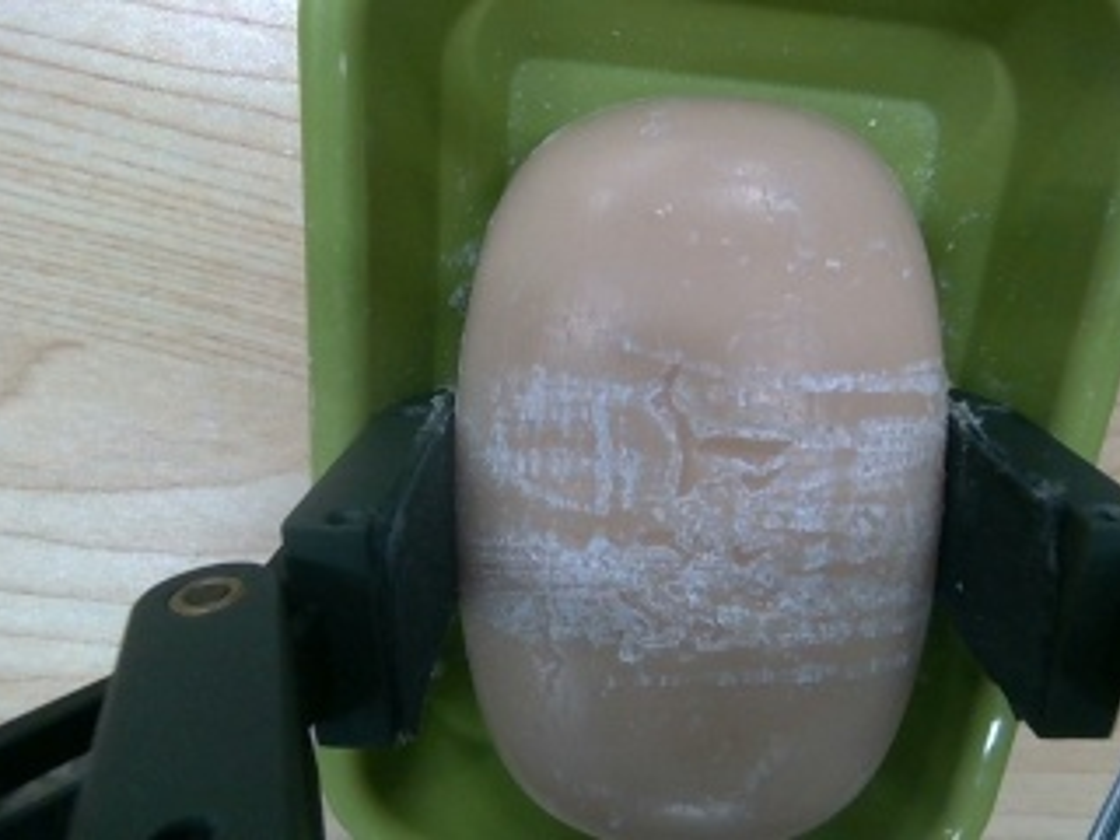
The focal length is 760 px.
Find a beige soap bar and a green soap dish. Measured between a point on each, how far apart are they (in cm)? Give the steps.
Beige soap bar: pixel (701, 390), depth ≈ 7.1 cm
Green soap dish: pixel (1020, 103), depth ≈ 10.2 cm
Gap across the image ≈ 6.0 cm
Depth gap = 10.2 − 7.1 = 3.1 cm
Straight-line distance = √(gap across the image² + depth gap²) = √(6.0² + 3.1²) = 6.8 cm
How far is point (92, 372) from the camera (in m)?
0.121
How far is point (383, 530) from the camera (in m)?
0.066
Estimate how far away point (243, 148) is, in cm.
11.2
